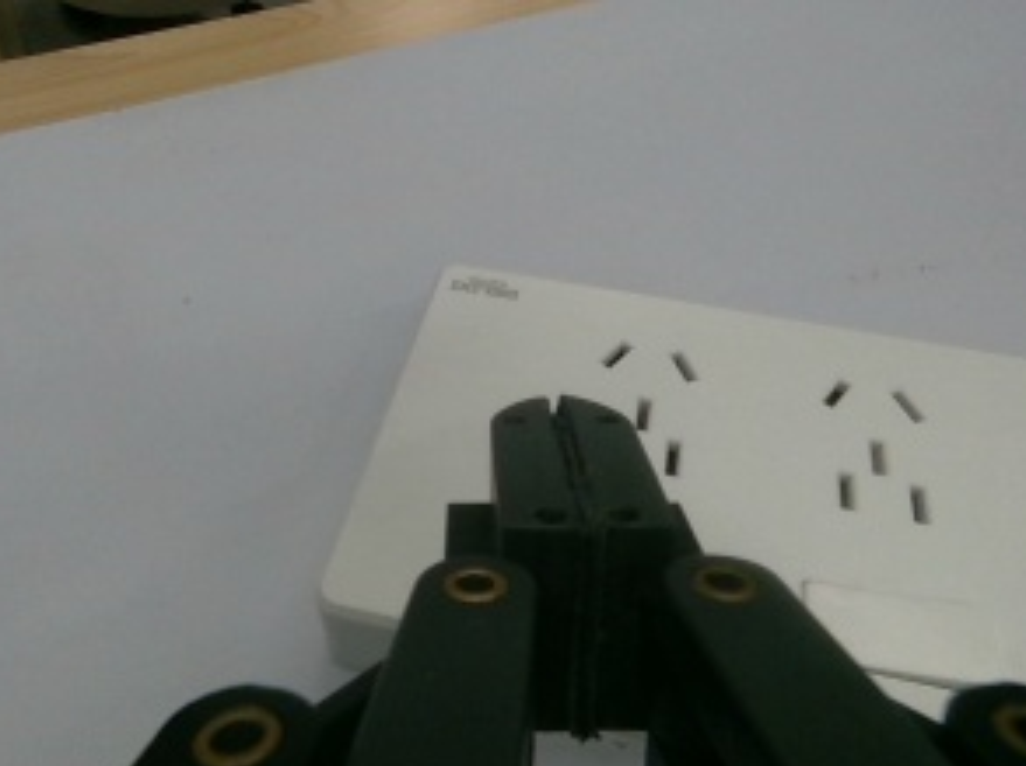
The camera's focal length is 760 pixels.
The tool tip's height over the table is 46 millimeters.
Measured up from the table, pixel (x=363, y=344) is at 0 millimeters.
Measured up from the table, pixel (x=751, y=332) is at 25 millimeters.
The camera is 139 millimeters above the table.
